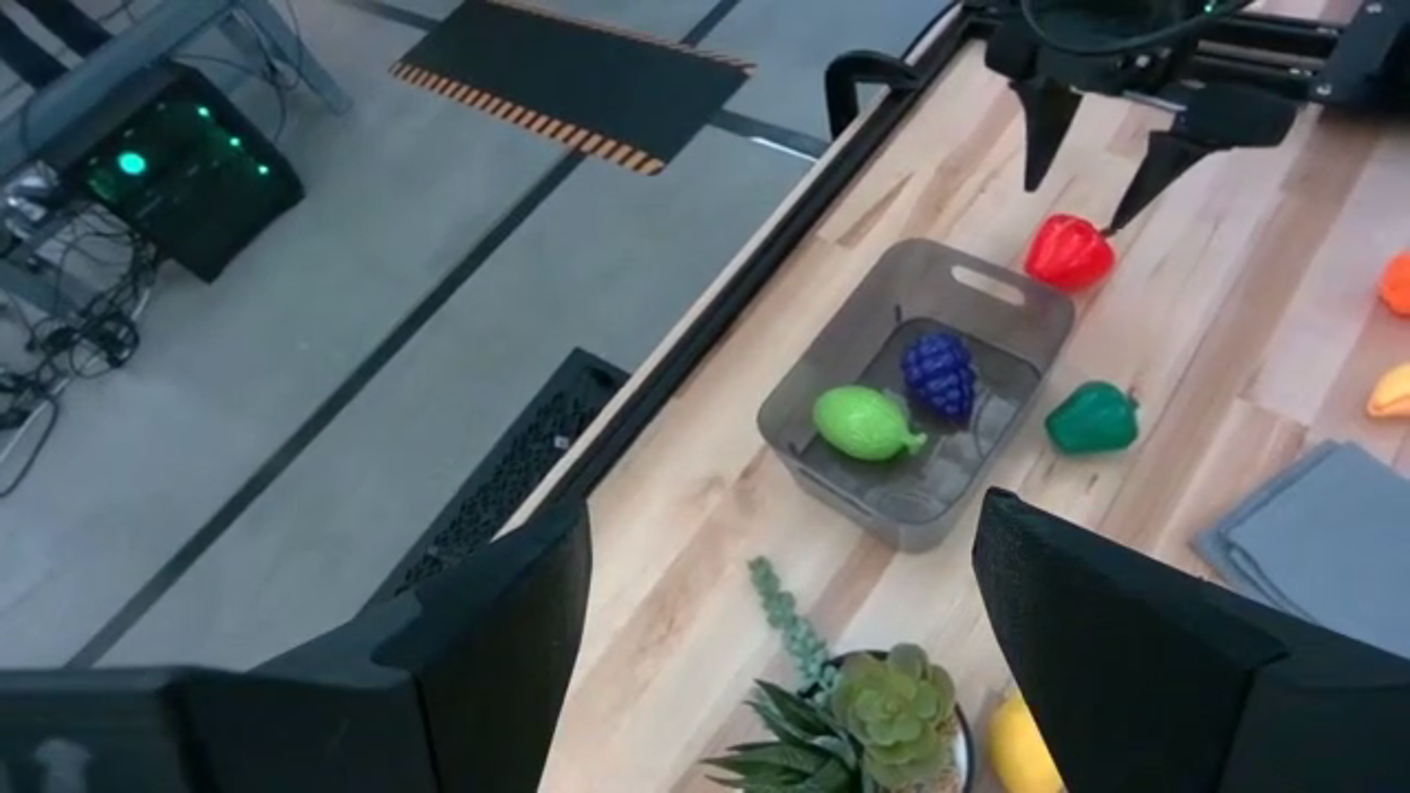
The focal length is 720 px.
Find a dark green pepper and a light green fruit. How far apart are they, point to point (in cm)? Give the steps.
Dark green pepper: at (1089, 421), depth ≈ 46.3 cm
Light green fruit: at (860, 417), depth ≈ 49.7 cm
Offset across the image ≈ 14.3 cm
Depth offset = 49.7 - 46.3 = 3.4 cm
Straight-line distance = √(offset across the image² + depth offset²) = √(14.3² + 3.4²) = 14.7 cm
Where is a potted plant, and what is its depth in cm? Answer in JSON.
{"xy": [869, 730], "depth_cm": 37.1}
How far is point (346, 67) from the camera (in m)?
2.919
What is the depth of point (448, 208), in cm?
226.4
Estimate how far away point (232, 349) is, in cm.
220.1
